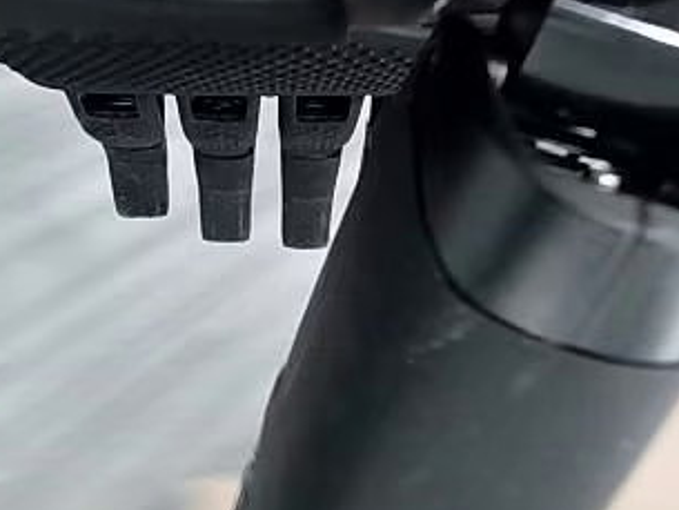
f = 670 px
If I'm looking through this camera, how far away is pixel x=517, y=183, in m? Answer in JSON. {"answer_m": 0.056}
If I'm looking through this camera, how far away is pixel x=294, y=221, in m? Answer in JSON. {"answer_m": 0.172}
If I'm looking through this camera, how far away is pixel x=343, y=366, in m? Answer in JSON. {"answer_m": 0.071}
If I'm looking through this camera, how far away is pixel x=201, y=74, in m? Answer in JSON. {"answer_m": 0.092}
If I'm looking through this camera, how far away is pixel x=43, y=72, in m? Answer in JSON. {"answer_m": 0.088}
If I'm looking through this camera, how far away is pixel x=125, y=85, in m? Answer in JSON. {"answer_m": 0.097}
